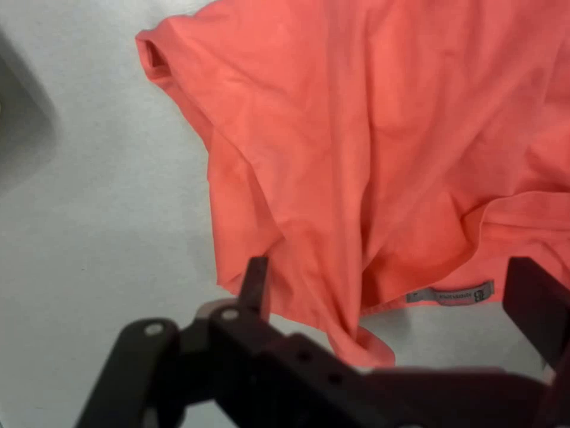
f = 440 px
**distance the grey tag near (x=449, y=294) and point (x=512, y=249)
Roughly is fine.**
6cm.

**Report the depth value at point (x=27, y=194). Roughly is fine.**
35cm.

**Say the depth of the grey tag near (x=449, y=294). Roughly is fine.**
32cm.

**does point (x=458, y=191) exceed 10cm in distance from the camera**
Yep.

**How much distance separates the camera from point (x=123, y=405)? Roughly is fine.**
9cm.

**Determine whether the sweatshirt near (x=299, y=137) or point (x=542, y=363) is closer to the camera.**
The sweatshirt near (x=299, y=137).

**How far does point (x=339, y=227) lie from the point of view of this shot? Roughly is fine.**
27cm.

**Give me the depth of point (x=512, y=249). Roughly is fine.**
30cm.

